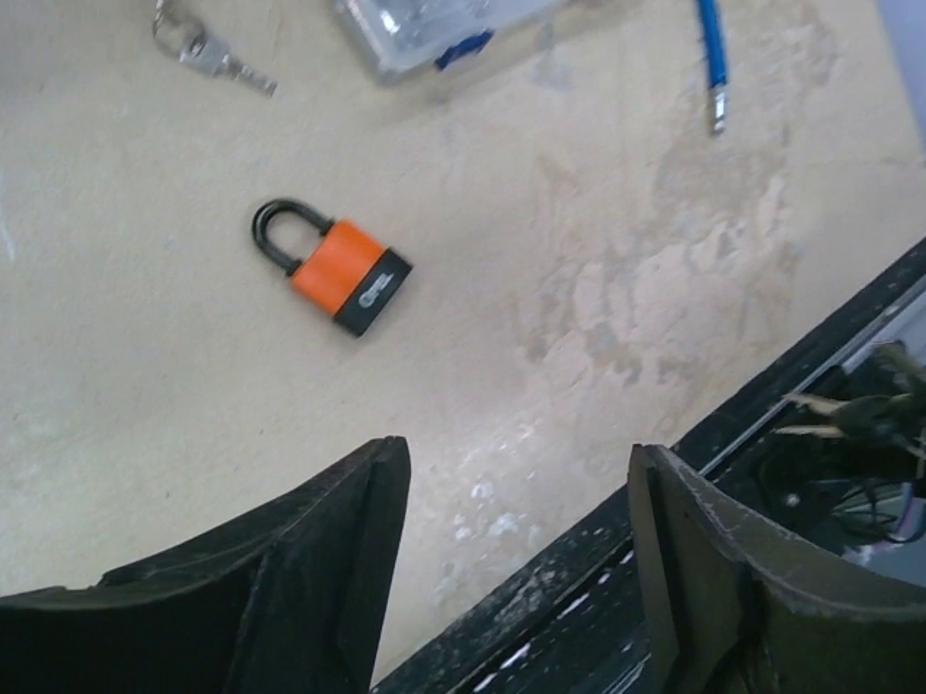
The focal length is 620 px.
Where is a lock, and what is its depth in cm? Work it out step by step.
Location: (350, 275)
Edge pixels: (262, 207), (385, 303)
Size in the image = sqrt((385 - 262)^2 + (303 - 207)^2) = 156 px
Real size: about 7.2 cm
Depth = focal length * real size / size in the image = 620 * 7.2 / 156 = 28.6 cm
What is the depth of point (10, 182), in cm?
25.3
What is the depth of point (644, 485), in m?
0.131
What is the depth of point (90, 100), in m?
0.267
